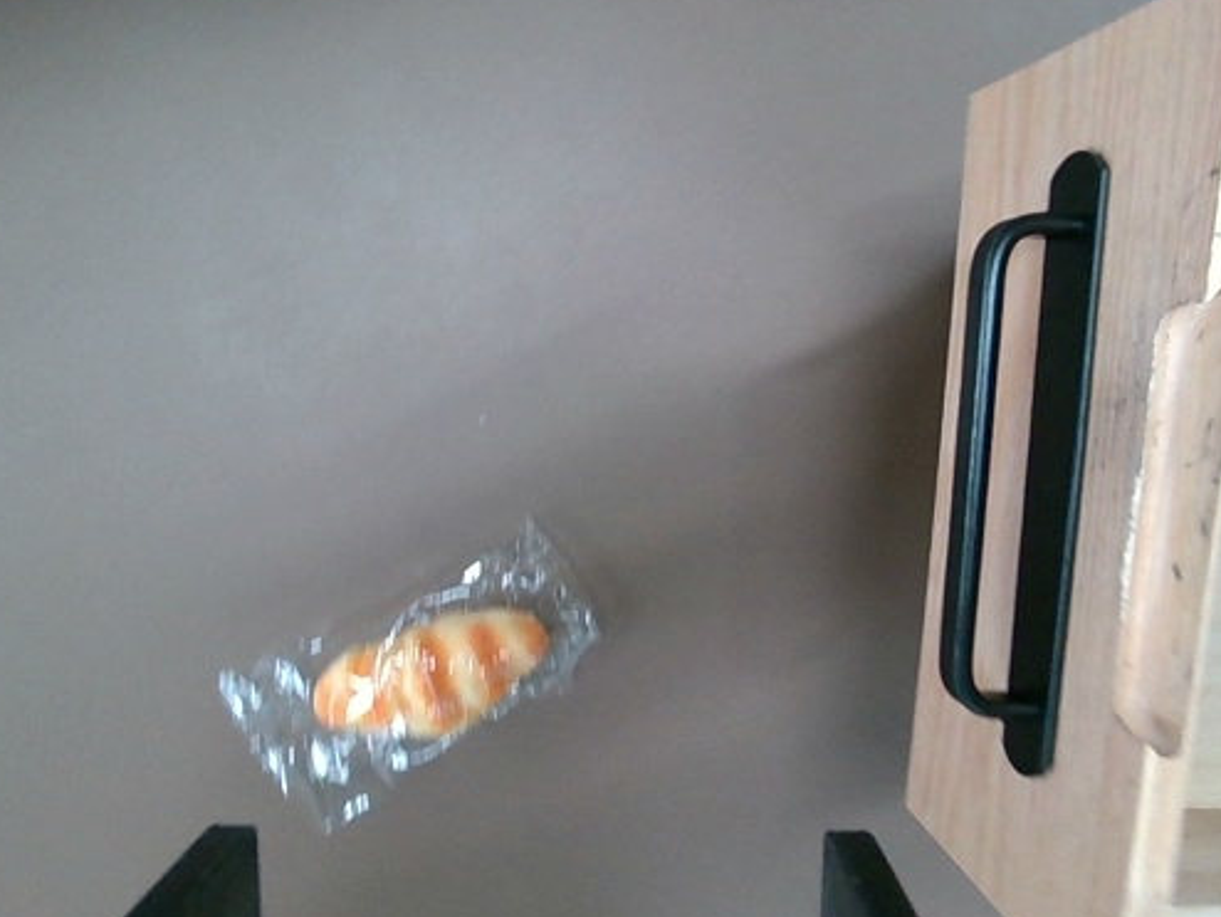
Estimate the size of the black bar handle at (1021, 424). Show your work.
True size ≈ 16.7 cm
Edges: (996, 717), (1040, 212)
Size in pixels = √((1040 - 996)² + (717 - 212)²) = 507 px
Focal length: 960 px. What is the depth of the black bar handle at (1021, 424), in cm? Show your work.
Depth = focal length × true size / size in pixels = 960 × 16.7 / 507 = 31.6 cm
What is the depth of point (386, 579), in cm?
51.9
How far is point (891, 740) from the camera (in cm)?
57.7
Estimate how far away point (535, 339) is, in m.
0.51
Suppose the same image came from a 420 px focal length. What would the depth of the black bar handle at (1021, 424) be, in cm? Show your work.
Depth = focal length × true size / size in pixels = 420 × 16.7 / 507 = 13.8 cm
